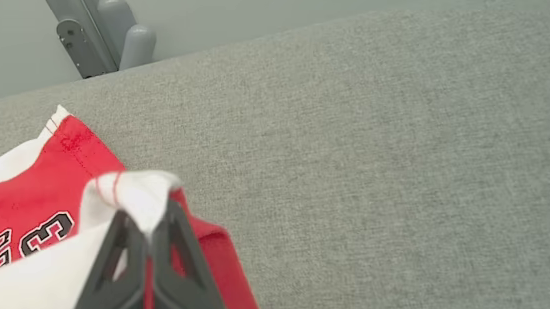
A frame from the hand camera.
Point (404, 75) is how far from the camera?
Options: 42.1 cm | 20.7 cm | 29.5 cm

29.5 cm

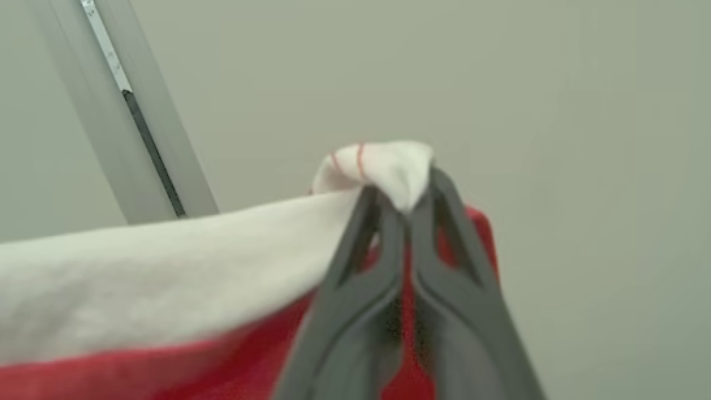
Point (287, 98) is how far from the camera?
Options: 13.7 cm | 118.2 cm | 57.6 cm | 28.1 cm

57.6 cm

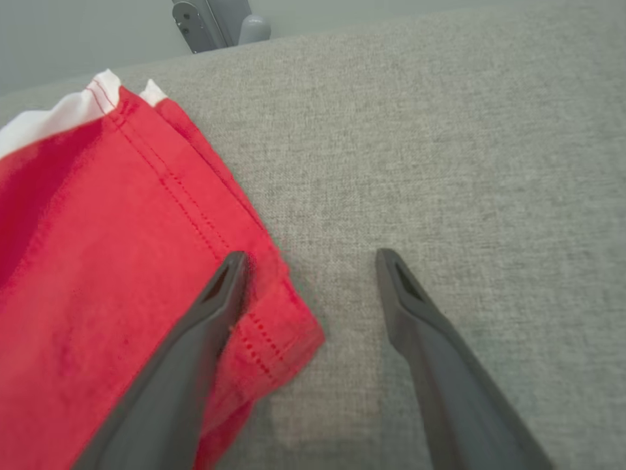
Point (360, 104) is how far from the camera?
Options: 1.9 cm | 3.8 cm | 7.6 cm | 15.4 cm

15.4 cm

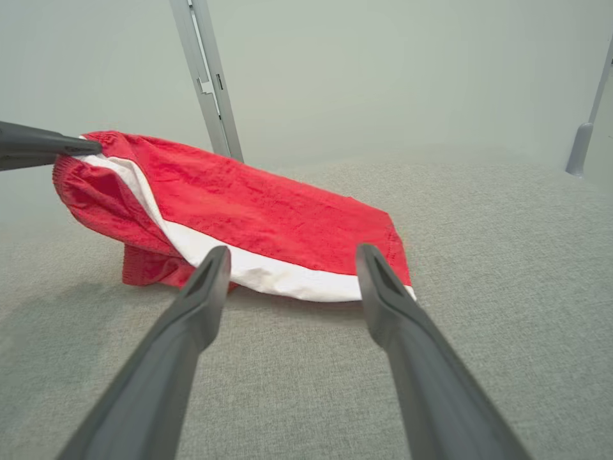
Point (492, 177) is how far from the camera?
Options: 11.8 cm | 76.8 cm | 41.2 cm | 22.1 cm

41.2 cm

